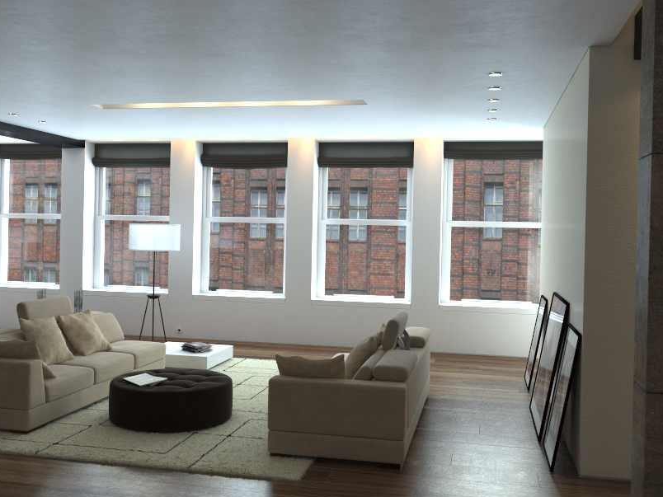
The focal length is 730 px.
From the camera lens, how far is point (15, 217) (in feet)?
39.3

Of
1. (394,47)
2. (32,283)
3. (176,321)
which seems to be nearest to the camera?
(394,47)

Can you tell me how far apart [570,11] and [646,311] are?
2.03 metres

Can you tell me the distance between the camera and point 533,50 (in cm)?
522

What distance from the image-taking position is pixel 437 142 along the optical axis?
10239mm

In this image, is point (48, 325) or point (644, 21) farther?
point (48, 325)

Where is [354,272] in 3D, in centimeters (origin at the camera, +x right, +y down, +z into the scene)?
(34, 35, 1085)

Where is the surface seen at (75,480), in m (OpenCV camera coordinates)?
(-1.68, 1.53, 4.81)

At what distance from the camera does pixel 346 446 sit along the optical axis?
5.23 m

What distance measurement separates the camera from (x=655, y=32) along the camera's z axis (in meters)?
3.07

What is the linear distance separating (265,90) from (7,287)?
694 cm

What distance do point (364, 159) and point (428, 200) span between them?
1.16 m

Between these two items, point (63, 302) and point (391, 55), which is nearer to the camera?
point (391, 55)

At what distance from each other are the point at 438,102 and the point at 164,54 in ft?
9.76

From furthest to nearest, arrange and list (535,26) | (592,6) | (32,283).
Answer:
(32,283)
(535,26)
(592,6)

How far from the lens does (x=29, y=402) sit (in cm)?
577

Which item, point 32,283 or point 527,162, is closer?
point 527,162

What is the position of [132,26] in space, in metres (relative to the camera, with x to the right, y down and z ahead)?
(-1.31, -1.46, 4.79)

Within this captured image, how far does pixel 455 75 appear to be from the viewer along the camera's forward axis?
608cm

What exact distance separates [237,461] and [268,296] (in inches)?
231

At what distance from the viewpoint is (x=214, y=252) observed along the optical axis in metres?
11.3

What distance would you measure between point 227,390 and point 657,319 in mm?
3987

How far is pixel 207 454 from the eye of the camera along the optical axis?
5378mm
